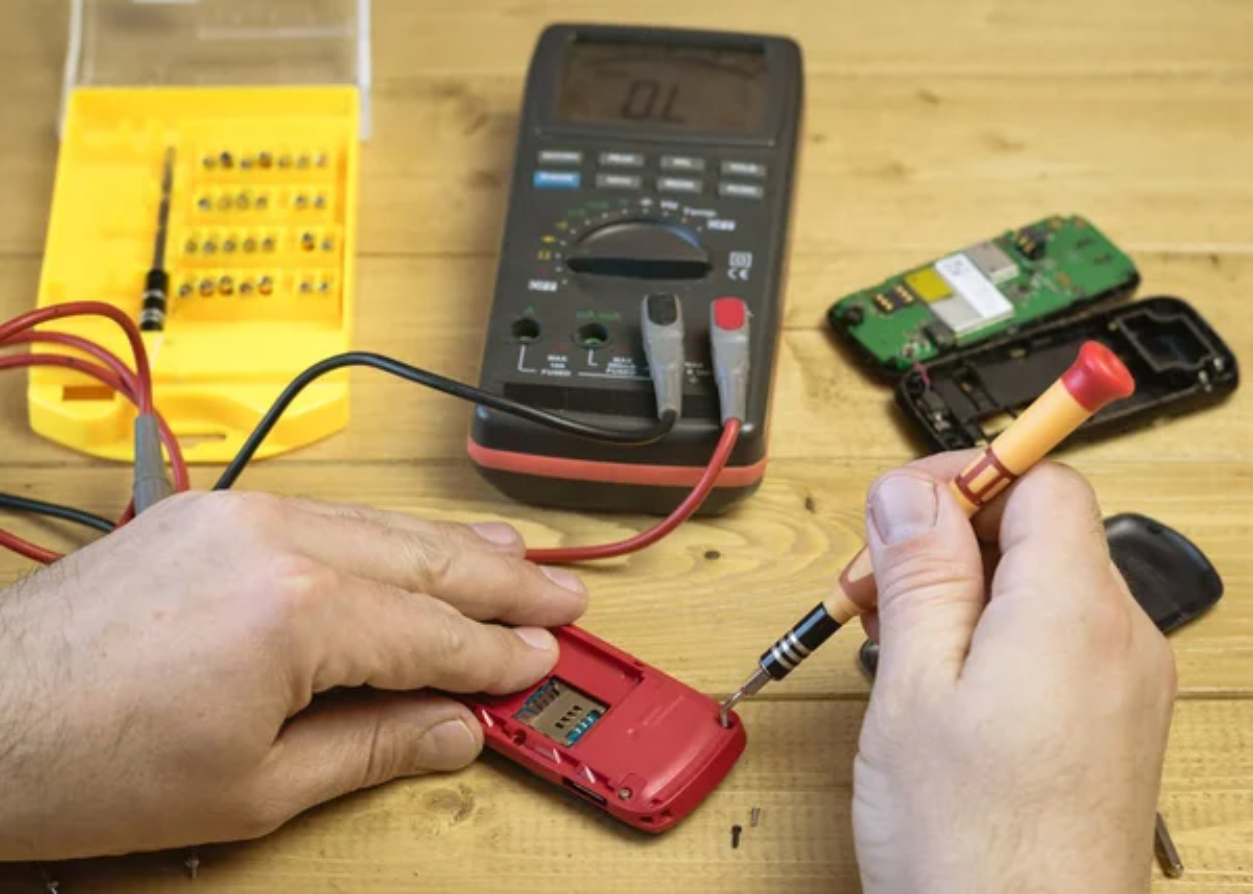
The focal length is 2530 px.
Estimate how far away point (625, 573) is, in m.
0.736
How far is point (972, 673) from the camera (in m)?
0.608
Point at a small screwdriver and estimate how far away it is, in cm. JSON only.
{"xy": [965, 489], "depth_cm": 64.8}
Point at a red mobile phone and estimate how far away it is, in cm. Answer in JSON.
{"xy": [615, 734], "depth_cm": 68.0}
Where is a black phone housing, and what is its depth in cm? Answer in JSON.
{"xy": [1145, 575], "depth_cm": 72.8}
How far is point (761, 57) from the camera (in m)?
0.824
